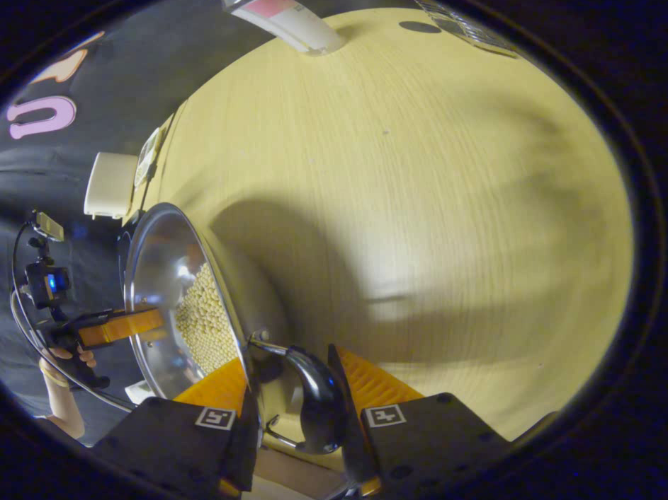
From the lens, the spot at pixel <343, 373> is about 0.100 m away.
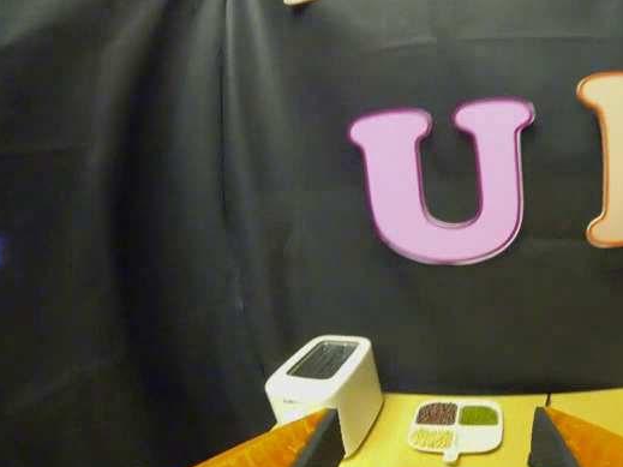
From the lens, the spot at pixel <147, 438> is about 0.578 m away.
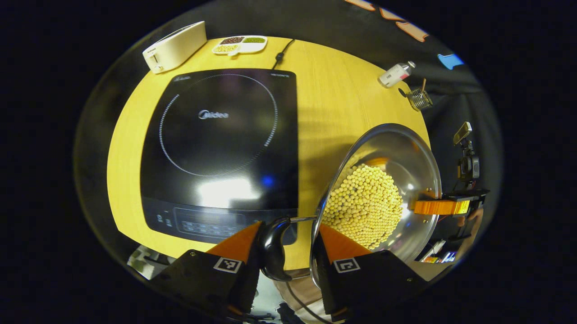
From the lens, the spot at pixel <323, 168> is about 0.265 m away.
